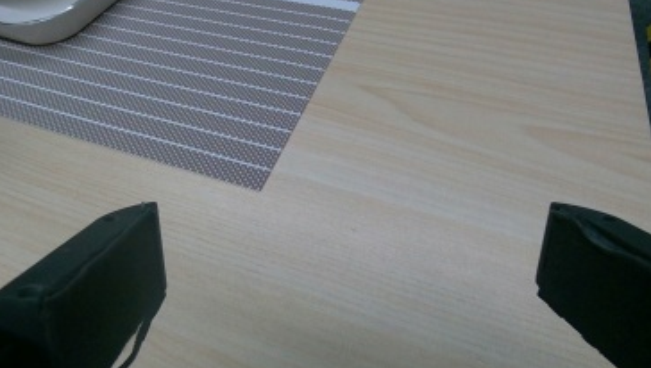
1. What is the true 3D distance from the spot at (236, 165) to the spot at (195, 140)?
A: 5.0 cm
B: 2.8 cm
B
2. i need the depth for the spot at (235, 45)
A: 23.9 cm
B: 232.9 cm
C: 51.1 cm
D: 109.0 cm
A
3. Which one is more in the foreground, the spot at (539, 336) or the spot at (371, 100)?
A: the spot at (539, 336)
B: the spot at (371, 100)
A
4. Figure out the depth difference between the spot at (199, 43) and the closer spot at (236, 165)
A: 12.2 cm
B: 5.6 cm
B
5. In this picture, how far from the camera is the spot at (195, 140)?
A: 10.8 cm
B: 19.4 cm
B
6. The spot at (101, 104) is how far from the camera?
A: 21.0 cm
B: 53.3 cm
C: 13.2 cm
D: 33.5 cm
A
7. How far apart are the spot at (199, 43) and the spot at (371, 100) in real space, point to point?
A: 17.4 cm
B: 11.6 cm
B
